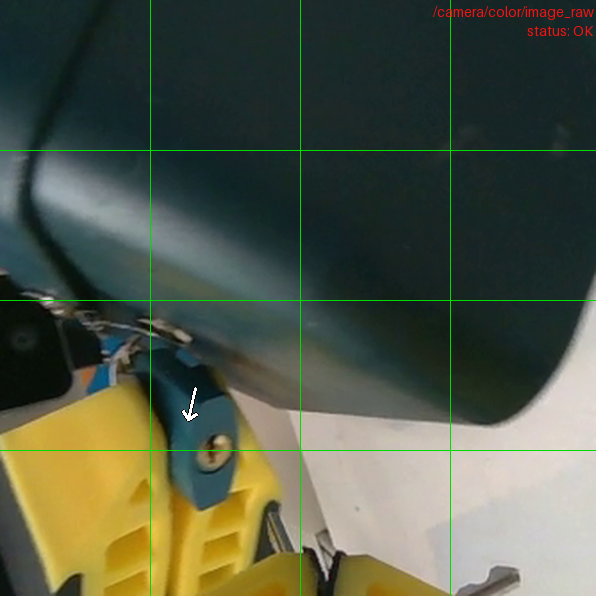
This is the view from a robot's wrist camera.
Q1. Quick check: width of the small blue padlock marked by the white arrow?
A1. Approximately 1.4 centimetres.

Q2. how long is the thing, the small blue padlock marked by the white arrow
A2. Approximately 3.2 centimetres.

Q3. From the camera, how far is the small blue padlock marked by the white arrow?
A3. Approximately 13.1 centimetres.

